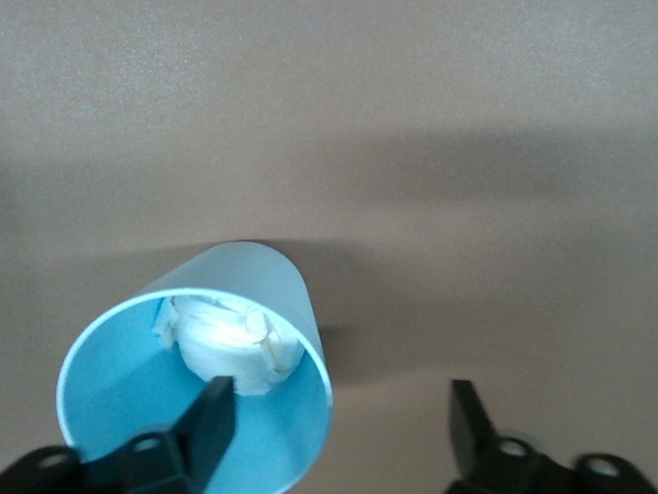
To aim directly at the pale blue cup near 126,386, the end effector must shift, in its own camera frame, up.
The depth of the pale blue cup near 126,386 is 149mm.
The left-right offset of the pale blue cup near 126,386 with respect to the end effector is 72mm left.
